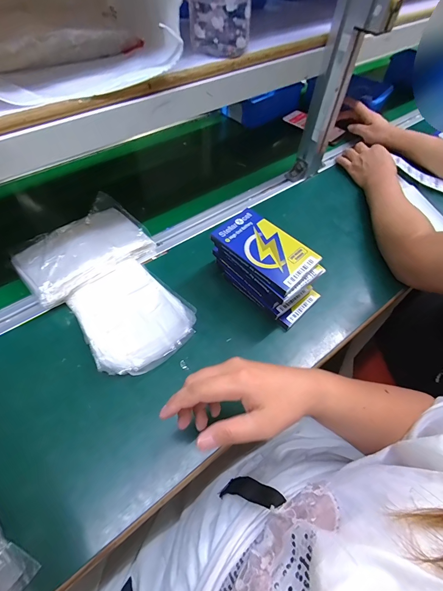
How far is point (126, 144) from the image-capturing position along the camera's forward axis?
0.73m

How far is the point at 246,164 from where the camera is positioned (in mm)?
887

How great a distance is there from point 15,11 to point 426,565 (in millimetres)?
697

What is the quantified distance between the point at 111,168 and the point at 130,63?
1.573 ft

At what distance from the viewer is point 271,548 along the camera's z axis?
0.24 m

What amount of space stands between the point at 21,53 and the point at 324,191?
53.2cm

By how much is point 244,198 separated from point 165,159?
0.41 meters

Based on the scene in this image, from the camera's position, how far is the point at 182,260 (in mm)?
496

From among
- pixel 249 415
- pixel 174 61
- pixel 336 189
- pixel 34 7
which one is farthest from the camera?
pixel 336 189

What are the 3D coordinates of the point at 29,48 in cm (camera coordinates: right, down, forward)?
(-21.8, -28.0, 33.5)

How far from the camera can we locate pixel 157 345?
39.4 centimetres

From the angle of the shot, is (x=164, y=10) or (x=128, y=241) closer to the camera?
(x=164, y=10)

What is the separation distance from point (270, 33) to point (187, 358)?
61.4cm

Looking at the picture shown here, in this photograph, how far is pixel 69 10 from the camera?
1.396 feet

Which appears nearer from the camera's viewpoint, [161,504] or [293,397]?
[293,397]

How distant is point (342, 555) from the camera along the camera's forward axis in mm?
184

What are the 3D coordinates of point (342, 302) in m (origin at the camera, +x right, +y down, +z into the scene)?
(0.187, 0.011, 0.458)

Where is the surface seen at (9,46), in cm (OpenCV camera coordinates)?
(-23.4, -27.4, 32.5)

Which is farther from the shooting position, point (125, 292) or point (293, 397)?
point (125, 292)

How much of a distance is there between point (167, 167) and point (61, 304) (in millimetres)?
622

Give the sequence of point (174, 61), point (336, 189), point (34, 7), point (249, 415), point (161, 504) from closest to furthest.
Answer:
point (249, 415) < point (161, 504) < point (174, 61) < point (34, 7) < point (336, 189)

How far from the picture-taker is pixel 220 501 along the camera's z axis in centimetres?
36.2

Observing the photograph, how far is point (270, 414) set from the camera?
0.829ft
